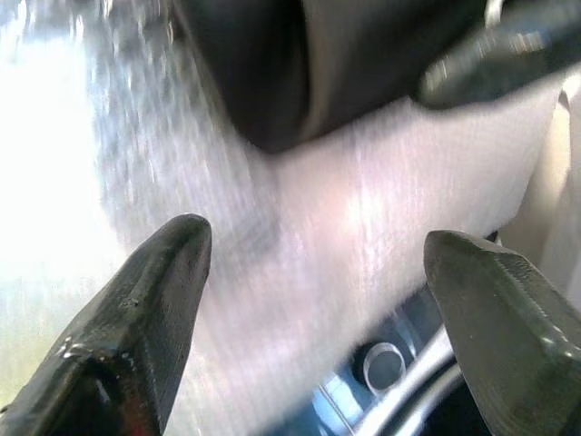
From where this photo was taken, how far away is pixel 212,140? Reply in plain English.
About 160 millimetres.
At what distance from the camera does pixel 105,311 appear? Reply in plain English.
Maybe 61 millimetres.
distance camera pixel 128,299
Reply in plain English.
It's roughly 62 millimetres from the lens.
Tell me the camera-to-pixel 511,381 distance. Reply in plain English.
Close to 65 millimetres.
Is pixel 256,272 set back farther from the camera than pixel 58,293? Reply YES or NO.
YES
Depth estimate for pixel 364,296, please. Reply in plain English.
Pixel 364,296 sits about 270 millimetres away.
